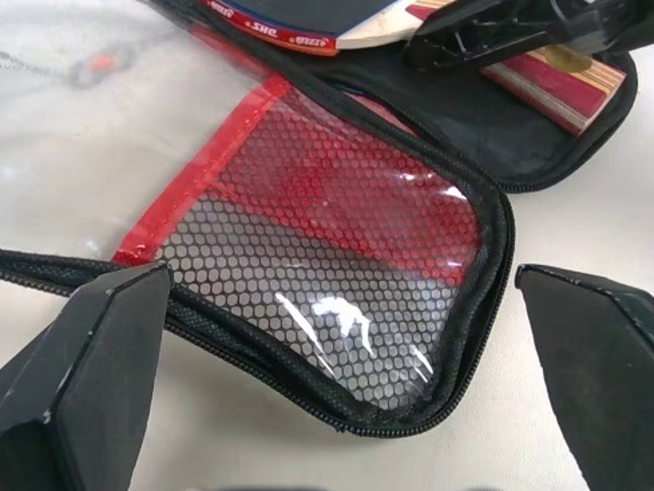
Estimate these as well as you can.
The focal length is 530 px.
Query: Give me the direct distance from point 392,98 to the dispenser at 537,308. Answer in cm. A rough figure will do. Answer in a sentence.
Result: I don't see the dispenser anywhere in the frame.
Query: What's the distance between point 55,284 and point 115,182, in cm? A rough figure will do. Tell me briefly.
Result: Looks like 8 cm.
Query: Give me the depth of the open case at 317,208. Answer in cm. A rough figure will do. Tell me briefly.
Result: 18 cm, roughly.
